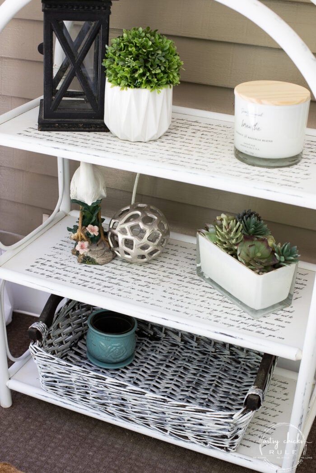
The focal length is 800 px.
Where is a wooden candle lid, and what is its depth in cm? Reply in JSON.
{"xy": [272, 93], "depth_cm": 119.8}
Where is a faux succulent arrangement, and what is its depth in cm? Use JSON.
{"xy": [249, 242], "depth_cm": 131.5}
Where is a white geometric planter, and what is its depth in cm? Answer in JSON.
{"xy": [245, 280], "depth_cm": 131.4}
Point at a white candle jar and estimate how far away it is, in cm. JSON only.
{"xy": [270, 123], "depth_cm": 117.6}
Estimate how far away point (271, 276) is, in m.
1.30
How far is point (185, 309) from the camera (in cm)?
133.5
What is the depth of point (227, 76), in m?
1.45
